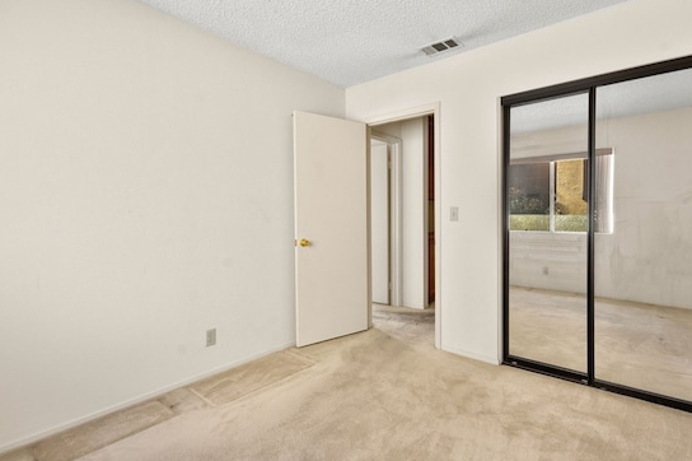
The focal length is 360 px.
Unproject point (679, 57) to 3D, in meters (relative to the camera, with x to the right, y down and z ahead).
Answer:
(1.97, -1.02, 2.03)

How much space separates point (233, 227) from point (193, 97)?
977 mm

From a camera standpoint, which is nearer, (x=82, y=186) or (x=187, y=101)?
(x=82, y=186)

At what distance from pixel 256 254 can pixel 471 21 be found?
236 cm

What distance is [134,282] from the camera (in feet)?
7.75

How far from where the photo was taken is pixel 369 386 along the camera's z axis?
8.31 ft

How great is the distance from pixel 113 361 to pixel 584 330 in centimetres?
318

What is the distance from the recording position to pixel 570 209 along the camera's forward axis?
2614 millimetres

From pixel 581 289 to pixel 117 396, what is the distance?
3.18 metres

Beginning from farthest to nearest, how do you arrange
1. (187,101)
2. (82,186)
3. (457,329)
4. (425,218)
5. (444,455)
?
(425,218) → (457,329) → (187,101) → (82,186) → (444,455)

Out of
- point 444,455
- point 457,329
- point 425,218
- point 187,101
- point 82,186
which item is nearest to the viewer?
point 444,455

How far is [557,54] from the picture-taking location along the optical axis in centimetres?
247

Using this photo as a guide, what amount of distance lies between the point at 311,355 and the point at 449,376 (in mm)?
1155

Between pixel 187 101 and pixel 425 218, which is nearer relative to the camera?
pixel 187 101

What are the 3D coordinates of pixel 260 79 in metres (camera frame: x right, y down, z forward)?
(-0.71, -1.26, 3.04)

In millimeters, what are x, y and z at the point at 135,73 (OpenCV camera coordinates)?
(-1317, -990, 2335)

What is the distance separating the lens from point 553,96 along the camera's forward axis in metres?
2.54

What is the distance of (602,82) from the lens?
7.60 feet

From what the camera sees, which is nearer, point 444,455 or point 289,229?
point 444,455

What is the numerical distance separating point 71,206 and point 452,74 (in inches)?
112

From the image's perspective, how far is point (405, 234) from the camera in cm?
453

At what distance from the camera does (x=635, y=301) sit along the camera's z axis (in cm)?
239

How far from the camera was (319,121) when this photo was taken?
3.34 metres
